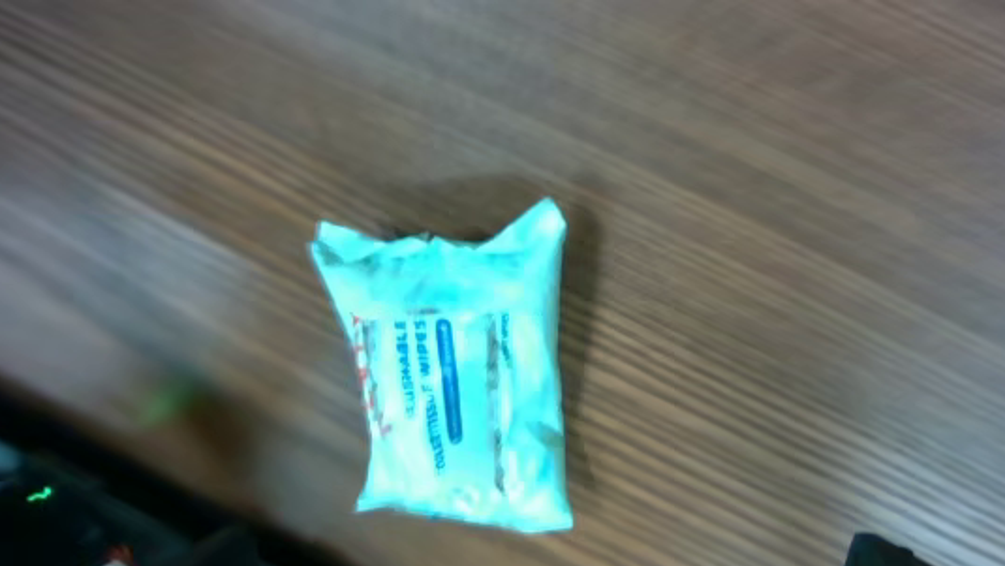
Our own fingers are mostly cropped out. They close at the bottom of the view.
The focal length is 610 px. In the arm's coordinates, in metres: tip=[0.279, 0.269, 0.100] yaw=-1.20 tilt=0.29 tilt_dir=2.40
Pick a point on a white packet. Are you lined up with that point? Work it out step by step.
White packet: at (448, 303)
Going straight down, the gripper lands at: (647, 258)
Offset right in the picture ≈ -0.055 m
Offset up in the picture ≈ -0.008 m
Picture right, in the arm's axes = (cos(yaw), sin(yaw)) = (cos(-1.20), sin(-1.20)) = (0.362, -0.932)
Picture up, in the arm's axes = (-sin(yaw), cos(yaw)) = (0.932, 0.362)
Move = offset right × picture right + offset up × picture up = -0.055 × (0.362, -0.932) + (-0.008) × (0.932, 0.362) = (-0.027, 0.048) m
Goal = tip + move = (0.279, 0.269) + (-0.027, 0.048) = (0.252, 0.317) m
Distance to move = √((-0.027)² + 0.048²) = 0.055 m
Lined up (within 0.02 m)? 0.055 ≥ 0.02, so no
